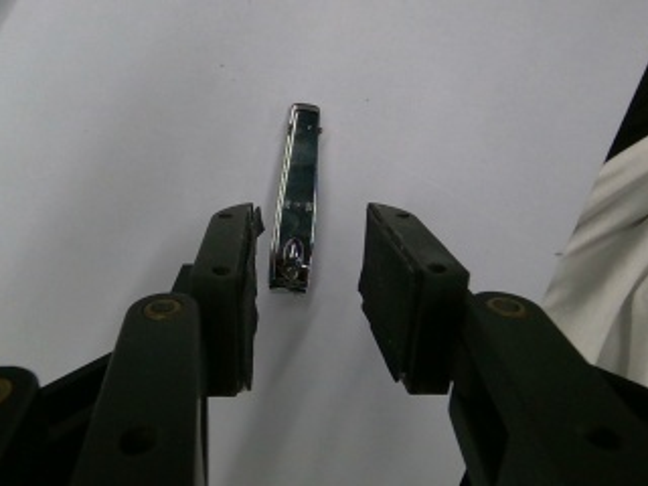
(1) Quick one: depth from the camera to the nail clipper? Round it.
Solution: 13 centimeters
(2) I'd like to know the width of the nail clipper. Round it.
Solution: 1 centimeter
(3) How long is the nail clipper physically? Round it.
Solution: 6 centimeters
